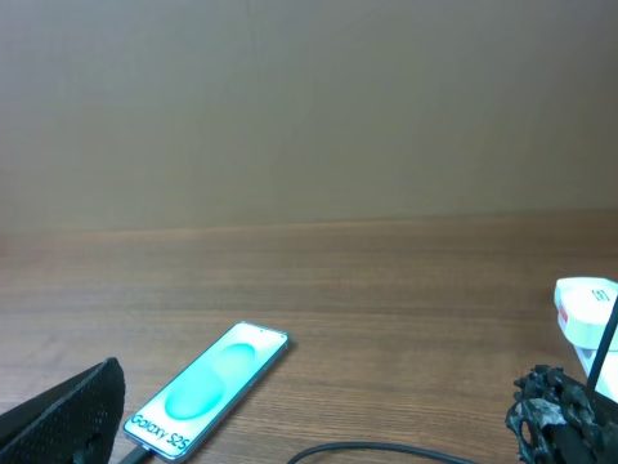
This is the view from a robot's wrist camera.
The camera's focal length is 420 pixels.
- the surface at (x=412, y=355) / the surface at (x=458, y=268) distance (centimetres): 15.4
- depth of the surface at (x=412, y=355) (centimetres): 36.1
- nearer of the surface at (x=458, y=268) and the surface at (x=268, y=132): surface at (x=458, y=268)
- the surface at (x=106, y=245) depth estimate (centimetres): 70.2
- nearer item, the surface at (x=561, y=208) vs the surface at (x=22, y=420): surface at (x=22, y=420)
